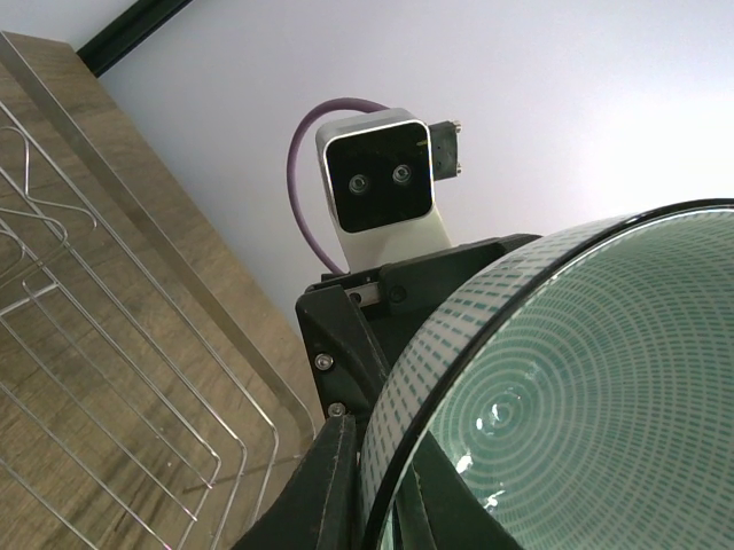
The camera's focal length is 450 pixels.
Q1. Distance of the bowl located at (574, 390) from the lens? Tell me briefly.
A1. Depth: 0.128 m.

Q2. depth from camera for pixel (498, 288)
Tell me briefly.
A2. 0.074 m from the camera.

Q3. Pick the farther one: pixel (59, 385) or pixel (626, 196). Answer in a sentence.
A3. Pixel (626, 196) is the more distant one.

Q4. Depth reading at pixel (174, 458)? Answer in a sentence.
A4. I'd estimate 0.375 m.

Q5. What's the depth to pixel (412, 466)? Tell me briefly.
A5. 0.070 m, roughly.

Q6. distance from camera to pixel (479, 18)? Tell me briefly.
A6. Looks like 0.609 m.

